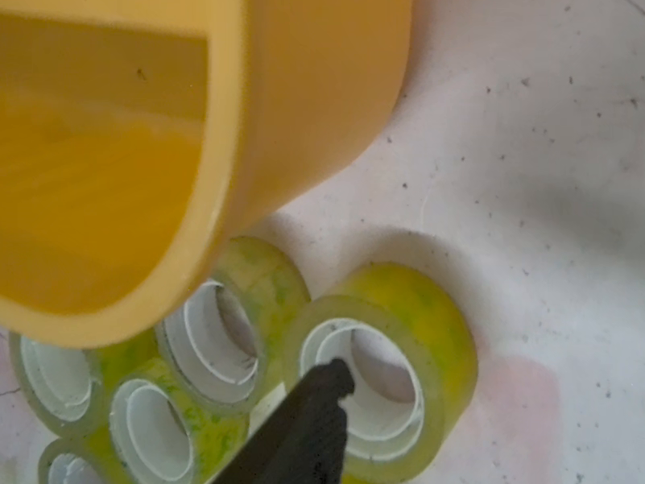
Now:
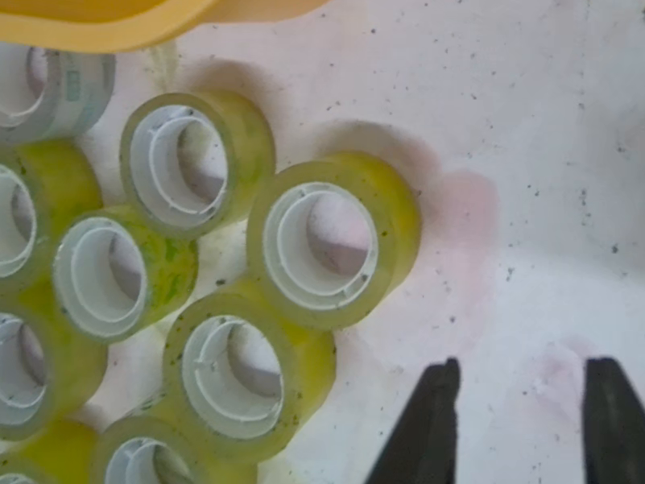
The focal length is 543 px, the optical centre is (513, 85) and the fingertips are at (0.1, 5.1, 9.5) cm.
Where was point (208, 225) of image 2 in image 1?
[249, 399]
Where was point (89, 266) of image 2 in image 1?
[146, 416]
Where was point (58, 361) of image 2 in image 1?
out of view
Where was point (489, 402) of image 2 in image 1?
out of view
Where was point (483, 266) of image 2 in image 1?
[548, 466]
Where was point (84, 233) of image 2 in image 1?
[135, 389]
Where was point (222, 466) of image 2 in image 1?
out of view
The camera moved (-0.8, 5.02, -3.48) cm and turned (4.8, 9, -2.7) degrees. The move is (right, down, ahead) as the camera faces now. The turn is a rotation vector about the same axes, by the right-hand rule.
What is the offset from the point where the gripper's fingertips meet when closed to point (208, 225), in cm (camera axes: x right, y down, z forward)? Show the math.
Match in image 1: (249, 399)
Lens distortion: small
Corrected for the turn = (249, 399) rotated by (-4.8, -9, 2.7) degrees = (95, 483)
Shift in y = 483 − 225 = 258 px
Pixels from centre = 483 − 85 = 398 px
Depth = (focal length × move down − pixels from centre × move ahead) ÷ shift = (543 × 5.02 − 398 × (-3.48)) ÷ 258 = (2725.86 − (-1385.04)) ÷ 258 = 4110.9 ÷ 258 = 15.9 cm
Right of the camera ≈ -8.9 cm
Down from the camera ≈ 3.8 cm
Offset = (right, down, depth) − fingertips = (-8.9, 3.8, 15.9) − (0.1, 5.1, 9.5) = (-9.0, -1.3, 6.4) cm
Between the fingers? no
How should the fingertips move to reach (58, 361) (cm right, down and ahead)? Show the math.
Match in image 1: out of view, so can't triangulate
Depth by eye ≈ 18.0 cm
Right of the camera ≈ -15.1 cm
Down from the camera ≈ 8.5 cm
Offset = (right, down, depth) − fingertips = (-15.1, 8.5, 18.0) − (0.1, 5.1, 9.5) = (-15.2, 3.4, 8.5) cm
Between the fingers? no
